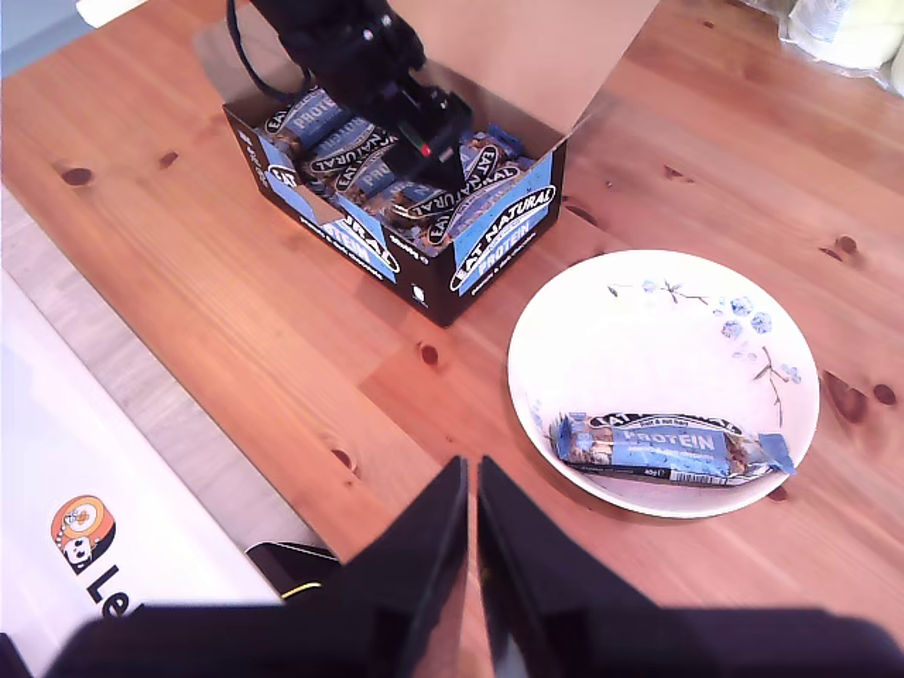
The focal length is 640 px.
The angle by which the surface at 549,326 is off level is 36°.
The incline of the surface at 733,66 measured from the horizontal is 0°.
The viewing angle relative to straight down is 32°.
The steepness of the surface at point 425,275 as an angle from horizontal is 89°.
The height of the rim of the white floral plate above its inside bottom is 2.8 centimeters.
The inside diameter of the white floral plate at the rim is 18.7 centimeters.
